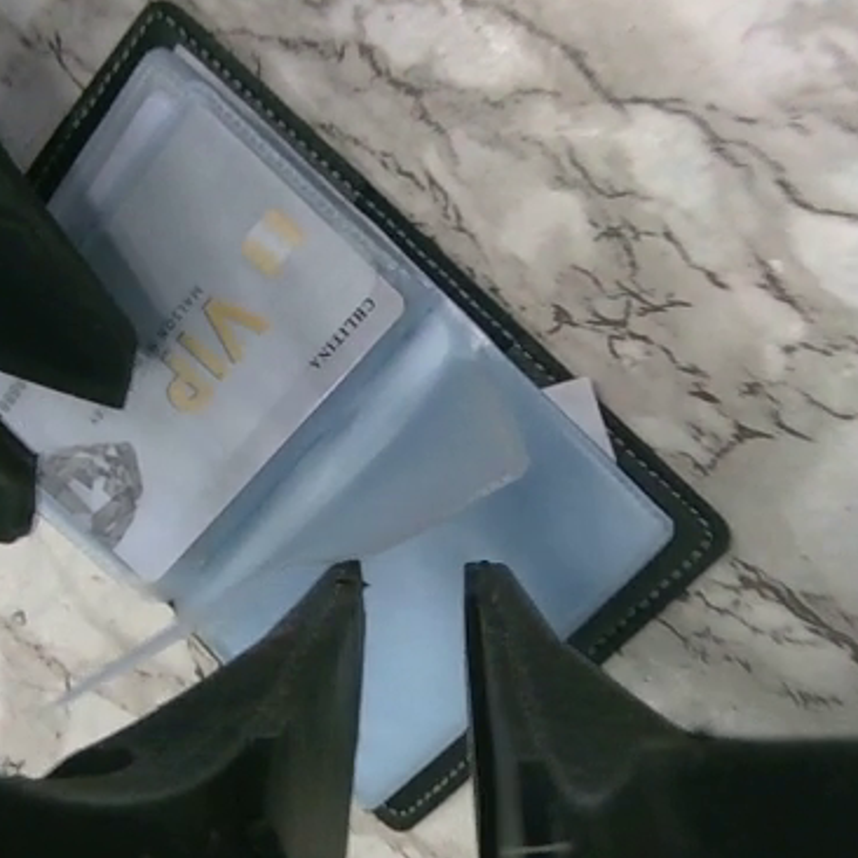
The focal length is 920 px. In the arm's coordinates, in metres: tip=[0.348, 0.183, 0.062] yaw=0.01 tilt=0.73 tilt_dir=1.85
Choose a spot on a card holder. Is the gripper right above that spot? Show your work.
Card holder: at (413, 455)
Spot straight below the gripper: (476, 522)
Error right in the image ≈ -0.012 m
Error up in the image ≈ 0.014 m
Image right, in the arm's axes = (cos(yaw), sin(yaw)) = (cos(0.01), sin(0.01)) = (1.000, 0.010)
Image up, in the arm's axes = (-sin(yaw), cos(yaw)) = (-0.010, 1.000)
Move = error right × image right + error up × image up = -0.012 × (1.000, 0.010) + 0.014 × (-0.010, 1.000) = (-0.012, 0.014) m
Goal = tip + move = (0.348, 0.183) + (-0.012, 0.014) = (0.336, 0.197) m
Distance to move = √((-0.012)² + 0.014²) = 0.018 m
Lined up (within 0.02 m)? 0.018 < 0.02, so yes
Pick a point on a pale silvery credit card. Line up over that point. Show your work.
Pale silvery credit card: at (252, 305)
Spot straight below the gripper: (476, 522)
Error right in the image ≈ -0.041 m
Error up in the image ≈ 0.045 m
Image right, in the arm's axes = (cos(yaw), sin(yaw)) = (cos(0.01), sin(0.01)) = (1.000, 0.010)
Image up, in the arm's axes = (-sin(yaw), cos(yaw)) = (-0.010, 1.000)
Move = error right × image right + error up × image up = -0.041 × (1.000, 0.010) + 0.045 × (-0.010, 1.000) = (-0.041, 0.045) m
Goal = tip + move = (0.348, 0.183) + (-0.041, 0.045) = (0.307, 0.228) m
Distance to move = √((-0.041)² + 0.045²) = 0.061 m
Lined up before the move (within 0.02 m)? 0.061 ≥ 0.02, so no
